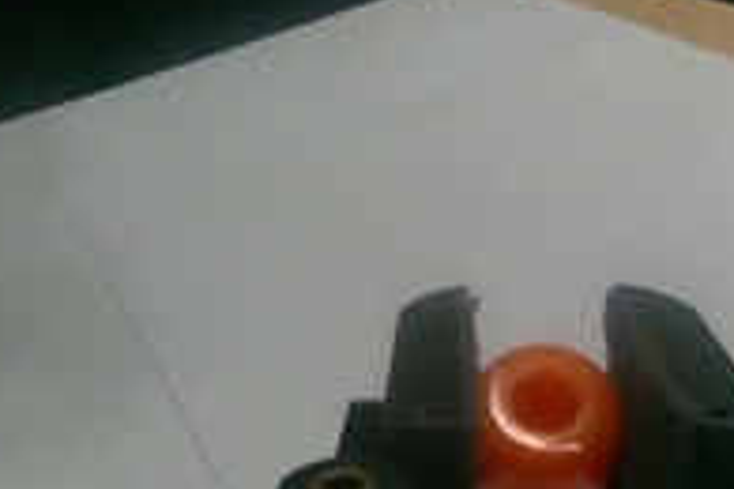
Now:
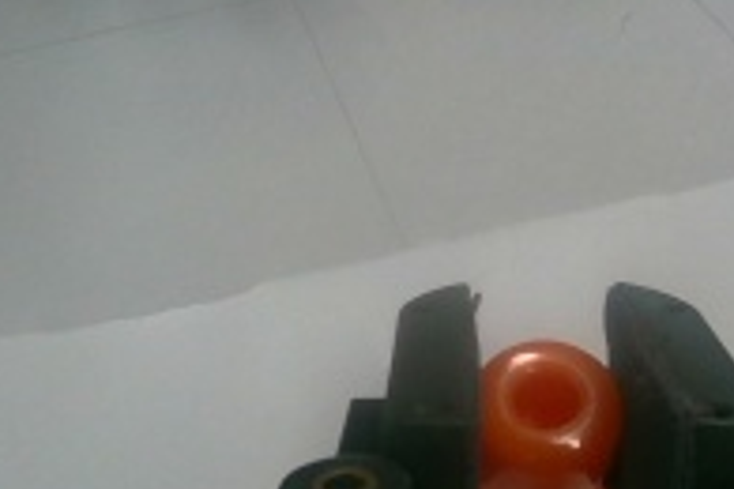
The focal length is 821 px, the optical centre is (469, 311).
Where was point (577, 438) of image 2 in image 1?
moved
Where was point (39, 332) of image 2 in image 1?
out of view
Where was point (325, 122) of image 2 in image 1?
out of view
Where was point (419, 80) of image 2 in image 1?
out of view
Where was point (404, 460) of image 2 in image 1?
on the gripper
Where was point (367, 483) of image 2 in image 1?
on the gripper
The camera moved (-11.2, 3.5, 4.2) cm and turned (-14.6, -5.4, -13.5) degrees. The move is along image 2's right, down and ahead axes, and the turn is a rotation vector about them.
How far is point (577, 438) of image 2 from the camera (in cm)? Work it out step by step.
Same point in image 1: it moved, so can't triangulate
Estimated depth ≈ 7.9 cm
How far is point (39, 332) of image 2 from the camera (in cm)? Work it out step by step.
Same point in image 1: out of view, so can't triangulate
Estimated depth ≈ 14.2 cm
